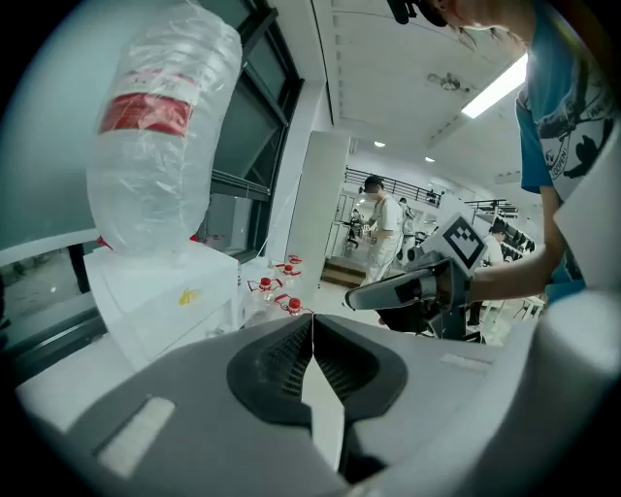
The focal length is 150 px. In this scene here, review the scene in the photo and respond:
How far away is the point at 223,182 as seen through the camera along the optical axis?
825 millimetres

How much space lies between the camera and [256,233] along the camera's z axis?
1.544 m

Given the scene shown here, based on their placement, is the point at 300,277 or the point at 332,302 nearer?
the point at 300,277

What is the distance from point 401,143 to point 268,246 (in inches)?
115.95

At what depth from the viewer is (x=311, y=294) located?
1.607m

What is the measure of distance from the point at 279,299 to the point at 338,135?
5.073 ft

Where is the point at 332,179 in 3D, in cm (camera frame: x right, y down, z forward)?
(20.2, -65.6, 134.0)

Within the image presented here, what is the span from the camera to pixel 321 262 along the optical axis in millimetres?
1537

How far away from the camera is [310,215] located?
4.741 feet

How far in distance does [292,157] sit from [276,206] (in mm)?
531

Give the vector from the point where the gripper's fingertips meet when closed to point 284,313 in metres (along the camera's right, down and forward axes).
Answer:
(-0.153, 0.308, 0.639)

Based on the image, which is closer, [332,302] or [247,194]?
[247,194]

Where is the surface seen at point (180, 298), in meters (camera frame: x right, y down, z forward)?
(-0.214, 0.085, 0.186)

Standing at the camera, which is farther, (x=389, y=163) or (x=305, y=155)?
(x=389, y=163)

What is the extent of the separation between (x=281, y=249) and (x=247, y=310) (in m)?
0.739

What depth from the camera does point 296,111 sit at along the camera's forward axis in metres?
1.255

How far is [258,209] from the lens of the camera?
4.861ft

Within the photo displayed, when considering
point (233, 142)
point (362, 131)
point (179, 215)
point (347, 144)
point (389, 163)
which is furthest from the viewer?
point (389, 163)

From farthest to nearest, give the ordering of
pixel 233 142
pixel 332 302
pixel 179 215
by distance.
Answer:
pixel 332 302, pixel 233 142, pixel 179 215

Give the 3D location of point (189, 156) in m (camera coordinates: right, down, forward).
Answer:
(-0.193, -0.143, 0.170)

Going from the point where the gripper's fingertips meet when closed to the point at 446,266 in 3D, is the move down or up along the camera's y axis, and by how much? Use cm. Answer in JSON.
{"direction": "up", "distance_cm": 3.0}

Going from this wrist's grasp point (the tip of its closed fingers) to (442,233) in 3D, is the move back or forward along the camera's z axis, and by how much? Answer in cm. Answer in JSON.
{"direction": "forward", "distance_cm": 2.7}

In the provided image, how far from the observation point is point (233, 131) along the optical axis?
0.864 meters

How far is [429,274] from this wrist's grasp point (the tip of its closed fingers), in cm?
14.2

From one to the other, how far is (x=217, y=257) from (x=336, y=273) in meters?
2.115

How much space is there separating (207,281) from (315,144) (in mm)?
1548

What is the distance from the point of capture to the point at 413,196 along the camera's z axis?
623.2 centimetres
